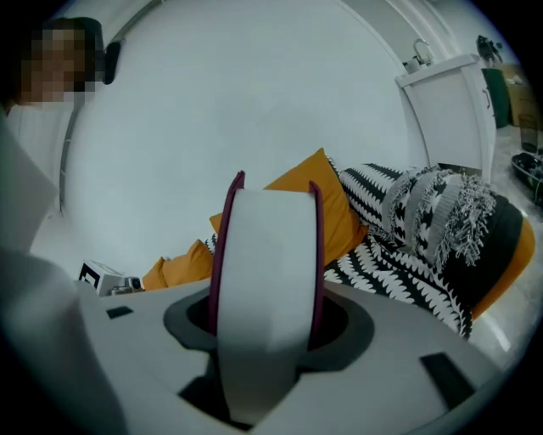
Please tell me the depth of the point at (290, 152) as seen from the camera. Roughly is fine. Measured from the camera, the point at (290, 152) is 568 mm away.
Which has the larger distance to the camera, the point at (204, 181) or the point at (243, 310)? In this photo, of the point at (204, 181) and the point at (243, 310), the more distant one is the point at (204, 181).
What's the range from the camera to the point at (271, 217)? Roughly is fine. The camera is separated from the point at (271, 217) by 80 mm.
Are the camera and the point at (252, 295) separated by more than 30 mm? yes
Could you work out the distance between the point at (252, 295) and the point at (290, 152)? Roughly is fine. The 3D distance between the point at (252, 295) and the point at (290, 152) comes to 614 mm.
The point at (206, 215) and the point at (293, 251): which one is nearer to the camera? In this photo, of the point at (206, 215) and the point at (293, 251), the one closer to the camera is the point at (293, 251).
